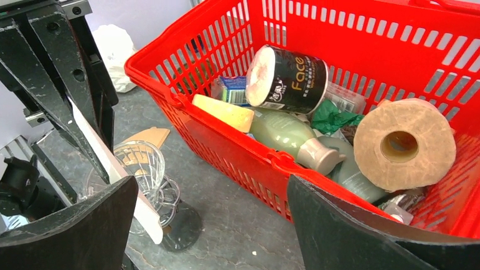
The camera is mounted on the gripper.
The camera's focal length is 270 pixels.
Determine if the tape roll located at (403, 138) is positioned left of the end effector.
Answer: no
L/R offset to the green bottle located at (279, 130) from the tips, in inches? Roughly is fine.
Answer: right 4 inches
